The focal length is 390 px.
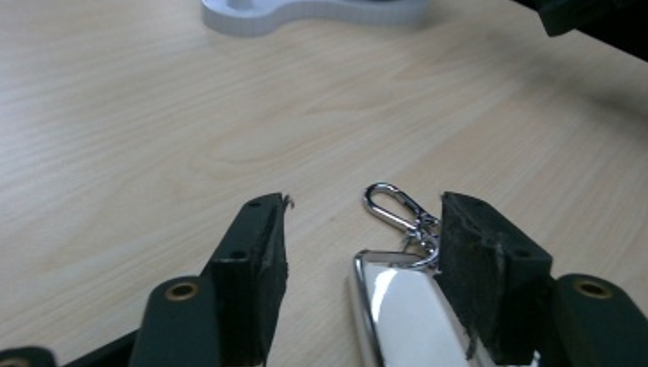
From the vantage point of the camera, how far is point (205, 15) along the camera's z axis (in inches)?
11.82

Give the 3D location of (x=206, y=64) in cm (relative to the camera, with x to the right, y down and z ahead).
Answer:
(-8.0, -8.1, 26.7)

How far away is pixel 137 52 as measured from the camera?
0.868 ft

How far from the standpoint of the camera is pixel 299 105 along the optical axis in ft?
0.82

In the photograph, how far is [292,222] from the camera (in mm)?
183

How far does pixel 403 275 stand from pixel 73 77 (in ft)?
0.74

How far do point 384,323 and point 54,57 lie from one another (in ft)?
0.84

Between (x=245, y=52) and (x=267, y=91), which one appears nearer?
(x=267, y=91)

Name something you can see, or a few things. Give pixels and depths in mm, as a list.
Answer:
- clip [393, 206]: 201 mm
- fob [414, 330]: 138 mm

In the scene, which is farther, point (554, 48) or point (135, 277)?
point (554, 48)

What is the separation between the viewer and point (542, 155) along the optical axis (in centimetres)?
25.5

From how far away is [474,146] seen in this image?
0.818ft

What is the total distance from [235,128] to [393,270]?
0.409 feet

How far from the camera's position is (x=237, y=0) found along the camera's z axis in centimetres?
29.6

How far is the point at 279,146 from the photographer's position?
8.65 inches

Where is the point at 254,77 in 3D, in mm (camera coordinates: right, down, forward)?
(-47, -72, 264)

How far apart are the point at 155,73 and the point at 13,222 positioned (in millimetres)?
126

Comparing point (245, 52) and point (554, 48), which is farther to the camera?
point (554, 48)
